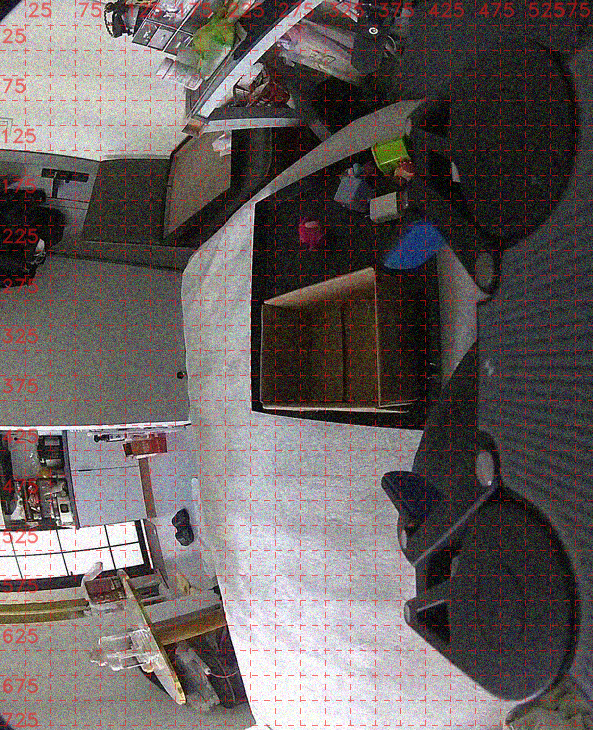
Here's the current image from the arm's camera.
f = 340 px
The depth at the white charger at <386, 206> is 37.9 centimeters.
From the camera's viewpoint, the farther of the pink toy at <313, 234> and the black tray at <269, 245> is the black tray.
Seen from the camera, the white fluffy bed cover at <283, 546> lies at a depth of 53.9 centimeters.
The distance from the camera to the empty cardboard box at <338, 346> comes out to 44.1 centimeters.
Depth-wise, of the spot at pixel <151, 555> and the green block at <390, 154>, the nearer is the green block at <390, 154>.
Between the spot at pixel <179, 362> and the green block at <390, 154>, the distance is 152.1 centimeters.
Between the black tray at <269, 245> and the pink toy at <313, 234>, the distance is 13.1 centimeters.
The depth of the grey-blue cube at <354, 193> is 39.0 centimeters.
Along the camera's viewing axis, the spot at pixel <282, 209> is 54.4 centimeters out.
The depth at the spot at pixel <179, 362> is 165.5 centimeters.
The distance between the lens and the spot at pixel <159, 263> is 164.4 centimeters.
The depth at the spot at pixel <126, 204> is 82.6 centimeters.
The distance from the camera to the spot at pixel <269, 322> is 43.6 centimeters.
